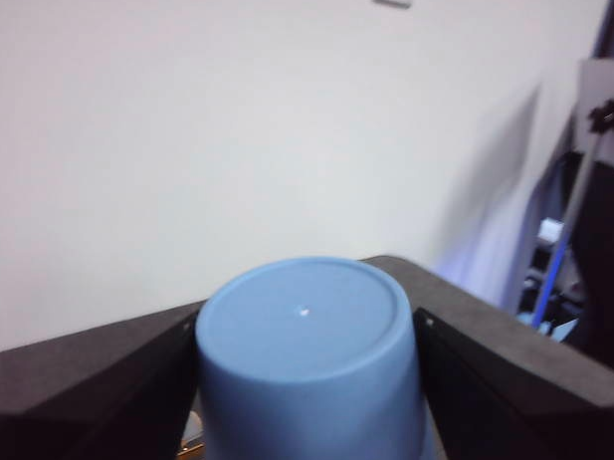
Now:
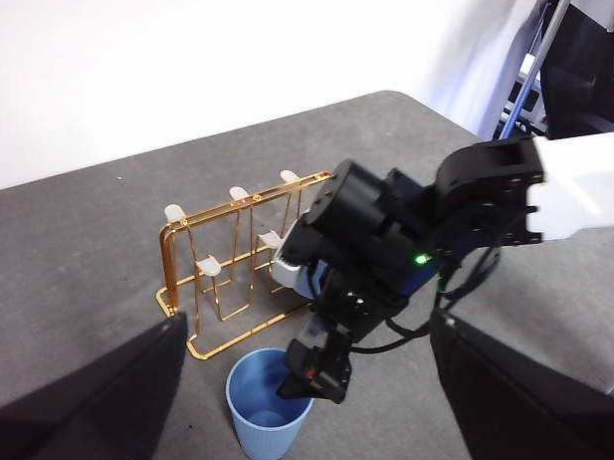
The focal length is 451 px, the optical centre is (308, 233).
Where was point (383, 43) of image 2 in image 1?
[376, 200]
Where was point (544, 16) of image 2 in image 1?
[562, 175]
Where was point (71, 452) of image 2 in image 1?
on the gripper
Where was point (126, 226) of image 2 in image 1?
out of view
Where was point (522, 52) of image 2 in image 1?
[539, 214]
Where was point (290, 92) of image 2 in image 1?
[256, 256]
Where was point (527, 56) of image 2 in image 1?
[548, 219]
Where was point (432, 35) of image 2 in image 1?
[435, 193]
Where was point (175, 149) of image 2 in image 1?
[77, 337]
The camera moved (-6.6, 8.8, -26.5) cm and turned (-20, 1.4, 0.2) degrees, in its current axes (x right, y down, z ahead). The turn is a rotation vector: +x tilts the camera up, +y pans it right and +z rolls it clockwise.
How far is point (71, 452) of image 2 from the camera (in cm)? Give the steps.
Match in image 1: it moves with the camera, so can't triangulate
Depth by eye ≈ 7.8 cm
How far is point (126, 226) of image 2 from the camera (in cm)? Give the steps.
Match in image 1: out of view, so can't triangulate
Depth by eye ≈ 71.3 cm
